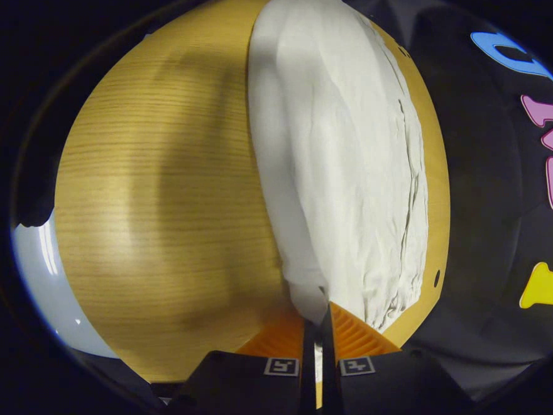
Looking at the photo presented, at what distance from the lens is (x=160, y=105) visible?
0.285 feet

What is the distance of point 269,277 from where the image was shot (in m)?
0.125

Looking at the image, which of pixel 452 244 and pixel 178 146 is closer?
pixel 178 146

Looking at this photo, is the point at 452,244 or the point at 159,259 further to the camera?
the point at 452,244

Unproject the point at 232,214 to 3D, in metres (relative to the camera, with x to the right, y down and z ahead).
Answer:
(-0.025, 0.004, 0.114)

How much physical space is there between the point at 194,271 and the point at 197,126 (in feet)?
0.297

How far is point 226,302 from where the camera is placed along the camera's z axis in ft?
0.353

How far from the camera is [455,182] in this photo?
461mm

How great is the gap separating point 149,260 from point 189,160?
6.2cm

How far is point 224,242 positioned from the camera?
11.0cm

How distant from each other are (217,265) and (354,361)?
0.291ft

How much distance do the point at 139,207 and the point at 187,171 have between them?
34mm

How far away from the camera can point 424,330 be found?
447mm

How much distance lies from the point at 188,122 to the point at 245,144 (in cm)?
3.9

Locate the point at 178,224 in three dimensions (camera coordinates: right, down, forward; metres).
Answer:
(-0.052, 0.009, 0.097)

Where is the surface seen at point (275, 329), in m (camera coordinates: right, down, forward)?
(-0.004, 0.077, 0.095)

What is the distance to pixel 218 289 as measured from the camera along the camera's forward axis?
10.6 cm

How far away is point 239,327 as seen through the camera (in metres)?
0.110

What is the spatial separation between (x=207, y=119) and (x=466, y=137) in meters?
0.732

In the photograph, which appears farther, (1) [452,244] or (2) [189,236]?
(1) [452,244]

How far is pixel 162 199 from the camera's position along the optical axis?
0.092 meters
